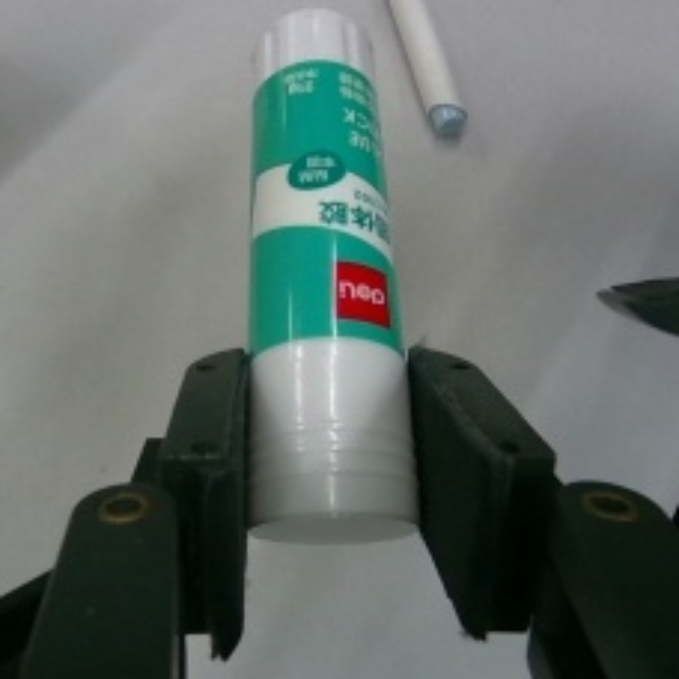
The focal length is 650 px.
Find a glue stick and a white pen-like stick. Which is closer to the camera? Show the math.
Glue stick: at (332, 489), depth ≈ 7.6 cm
White pen-like stick: at (424, 52), depth ≈ 23.0 cm
Compare the depths: 7.6 < 23.0
Answer: glue stick
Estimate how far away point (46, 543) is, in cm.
16.6
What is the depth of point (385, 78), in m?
0.24
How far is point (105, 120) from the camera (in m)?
0.21
